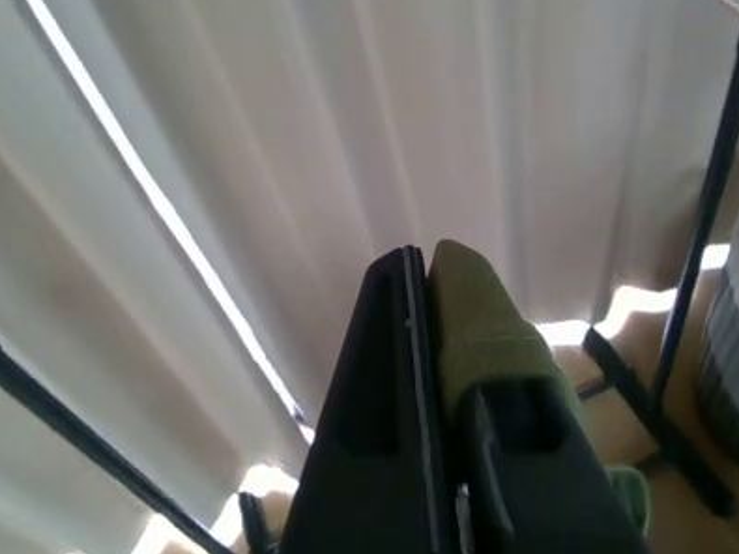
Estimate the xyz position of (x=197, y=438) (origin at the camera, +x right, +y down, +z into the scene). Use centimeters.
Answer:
(-28.4, 26.9, 100.3)

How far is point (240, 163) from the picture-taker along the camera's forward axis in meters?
0.678

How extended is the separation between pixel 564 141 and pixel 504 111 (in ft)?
0.368

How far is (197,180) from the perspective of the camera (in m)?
0.678

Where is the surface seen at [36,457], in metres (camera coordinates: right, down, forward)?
(-0.491, 0.267, 0.894)

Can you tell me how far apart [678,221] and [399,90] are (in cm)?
58.2

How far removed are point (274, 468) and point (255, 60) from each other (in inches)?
31.50

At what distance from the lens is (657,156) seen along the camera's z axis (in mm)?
871

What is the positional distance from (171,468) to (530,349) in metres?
1.018

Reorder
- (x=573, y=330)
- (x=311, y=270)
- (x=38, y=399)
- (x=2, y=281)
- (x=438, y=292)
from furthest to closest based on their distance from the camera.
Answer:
(x=573, y=330)
(x=311, y=270)
(x=2, y=281)
(x=38, y=399)
(x=438, y=292)

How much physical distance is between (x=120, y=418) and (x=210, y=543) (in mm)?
232

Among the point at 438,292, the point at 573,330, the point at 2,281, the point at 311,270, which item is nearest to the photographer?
the point at 438,292

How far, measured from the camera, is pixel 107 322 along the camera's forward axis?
2.540 feet

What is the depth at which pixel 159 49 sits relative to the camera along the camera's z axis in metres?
0.567

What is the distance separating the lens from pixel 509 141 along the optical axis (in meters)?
0.770

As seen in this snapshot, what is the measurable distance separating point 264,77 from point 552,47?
325mm

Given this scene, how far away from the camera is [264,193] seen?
715 mm

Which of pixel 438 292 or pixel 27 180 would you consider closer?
pixel 438 292

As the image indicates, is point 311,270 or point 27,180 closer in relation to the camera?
point 27,180

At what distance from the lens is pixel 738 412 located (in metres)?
0.926

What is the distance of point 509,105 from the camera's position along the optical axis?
0.730 metres

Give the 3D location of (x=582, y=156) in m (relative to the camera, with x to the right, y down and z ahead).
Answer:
(0.290, -0.164, 0.827)

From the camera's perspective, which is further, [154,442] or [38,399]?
[154,442]
